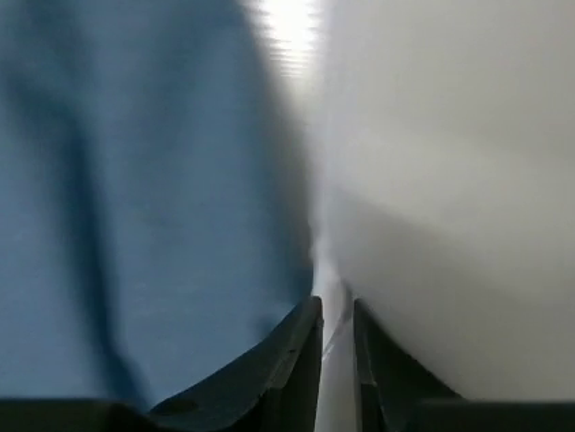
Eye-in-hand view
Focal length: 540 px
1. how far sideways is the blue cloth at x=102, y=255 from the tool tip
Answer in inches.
left 4.0 in
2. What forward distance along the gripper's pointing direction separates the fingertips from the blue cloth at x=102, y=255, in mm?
56 mm
